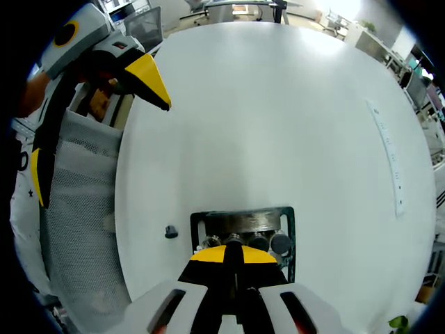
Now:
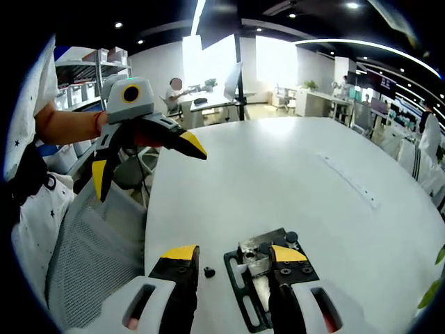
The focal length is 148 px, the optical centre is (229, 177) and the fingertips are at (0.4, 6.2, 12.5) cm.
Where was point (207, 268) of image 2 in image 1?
[169, 228]
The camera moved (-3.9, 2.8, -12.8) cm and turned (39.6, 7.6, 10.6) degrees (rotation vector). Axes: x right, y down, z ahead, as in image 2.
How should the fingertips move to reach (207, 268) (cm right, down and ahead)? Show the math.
Same point in image 1: (169, 228)
Lens distortion: large, but it has little effect on this depth
Without the rotation = (169, 228) rotated by (-39.6, -7.6, -10.6) degrees = (110, 474)
Shift in y = 474 - 268 = 206 px
Pixels from centre = 474 - 177 = 297 px
Depth = (focal length * move down - pixels from centre * move ahead) / shift = (148 * 2.8 - 297 * (-12.8)) / 206 = (414.4 - (-3801.6)) / 206 = 4216 / 206 = 20.5 cm
Right of the camera ~ -3.6 cm
Down from the camera ~ 14.8 cm
Offset = (right, down, depth) - fingertips = (-3.6, 14.8, 20.5) - (0.4, 6.2, 12.5) = (-4.0, 8.6, 8.0) cm
Would the fingertips close on that exact spot? no
